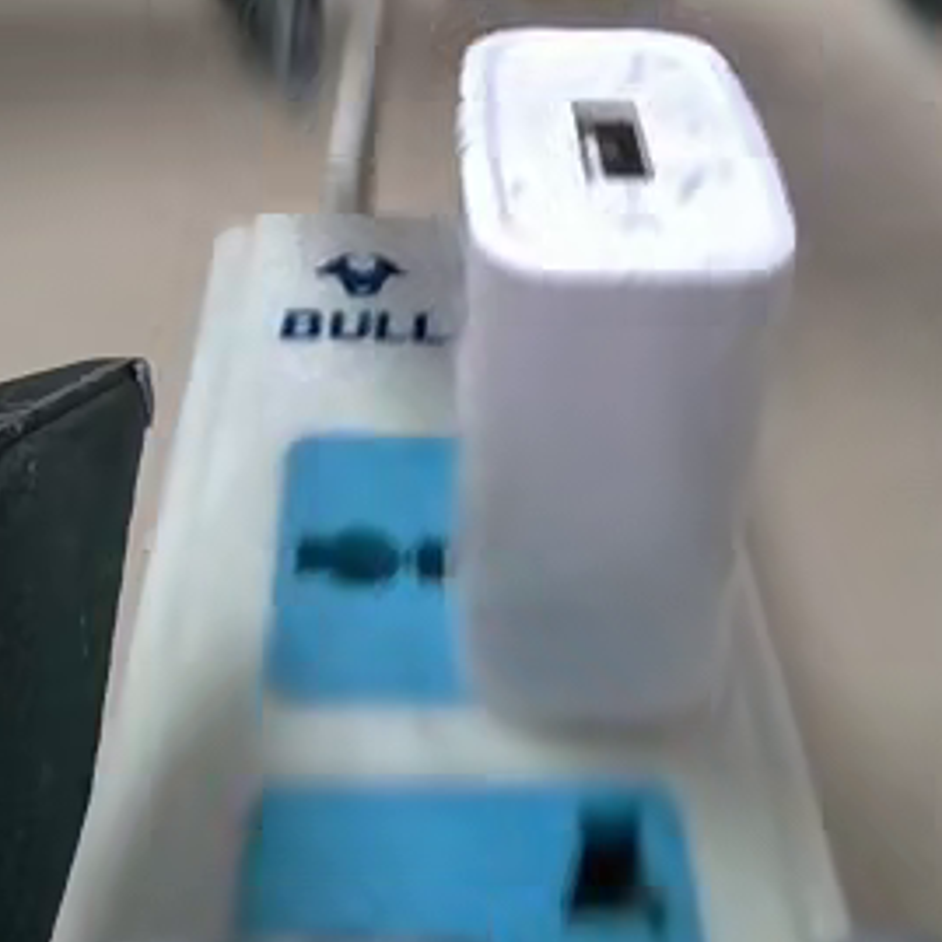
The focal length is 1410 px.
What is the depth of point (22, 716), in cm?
7.3
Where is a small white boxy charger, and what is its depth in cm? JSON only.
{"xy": [632, 236], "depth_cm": 10.2}
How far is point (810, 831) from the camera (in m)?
0.120
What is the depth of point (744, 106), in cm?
11.9
